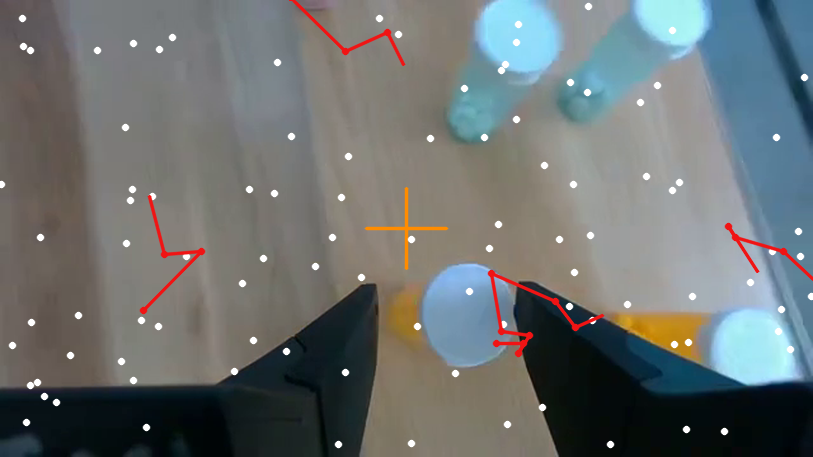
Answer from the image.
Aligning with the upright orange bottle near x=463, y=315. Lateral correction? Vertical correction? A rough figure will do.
2 mm right, then 2 mm down.
